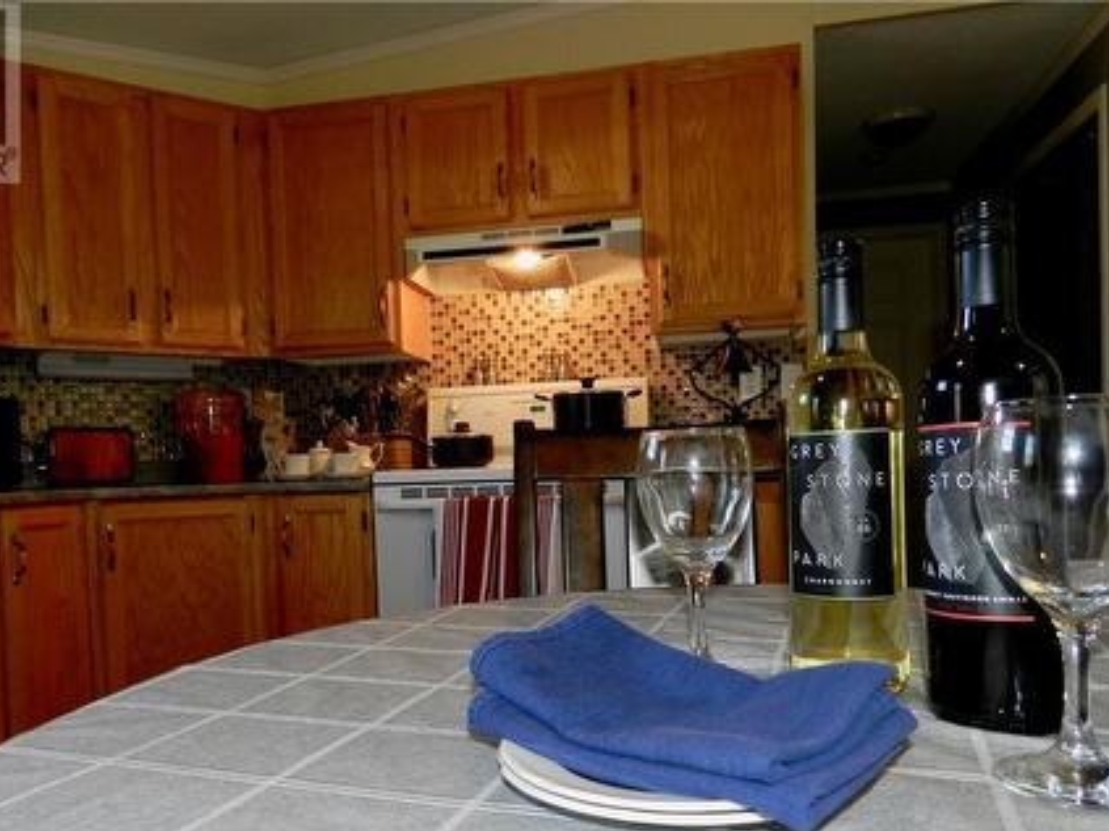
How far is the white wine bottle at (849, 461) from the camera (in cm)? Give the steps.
Edge pixels: (840, 235), (849, 660)
Actual span: about 29.6 cm
Apparent span = sqrt((849 - 840)^2 + (660 - 235)^2) = 425 px
Focal length: about 870 px
Depth = focal length * actual span / apparent span = 870 * 29.6 / 425 = 60.6 cm
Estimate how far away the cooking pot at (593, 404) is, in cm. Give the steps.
Edge pixels: (537, 402), (648, 400)
Actual span: about 35.5 cm
Apparent span = sqrt((648 - 537)^2 + (402 - 400)^2) = 111 px
Depth = focal length * actual span / apparent span = 870 * 35.5 / 111 = 278.2 cm
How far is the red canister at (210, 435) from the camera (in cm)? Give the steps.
Edge pixels: (210, 387), (210, 484)
Actual span: about 33.6 cm
Apparent span = 484 - 387 = 97 px
Depth = focal length * actual span / apparent span = 870 * 33.6 / 97 = 301.4 cm
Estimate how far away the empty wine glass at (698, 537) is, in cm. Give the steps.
Edge pixels: (699, 427), (699, 656)
Actual span: about 17.9 cm
Apparent span = 656 - 427 = 229 px
Depth = focal length * actual span / apparent span = 870 * 17.9 / 229 = 68.0 cm
